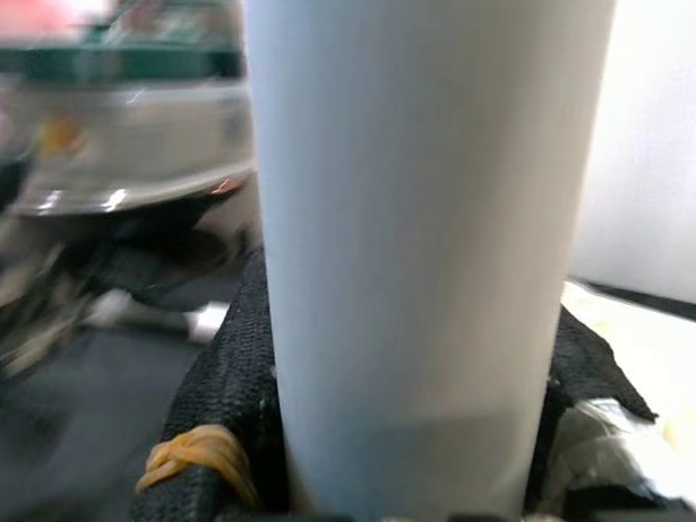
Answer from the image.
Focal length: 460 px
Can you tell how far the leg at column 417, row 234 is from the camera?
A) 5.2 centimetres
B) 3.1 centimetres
A)
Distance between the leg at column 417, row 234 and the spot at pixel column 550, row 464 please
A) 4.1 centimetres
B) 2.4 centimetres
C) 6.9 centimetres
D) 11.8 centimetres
A)
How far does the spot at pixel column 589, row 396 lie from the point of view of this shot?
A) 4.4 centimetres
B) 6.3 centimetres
B)
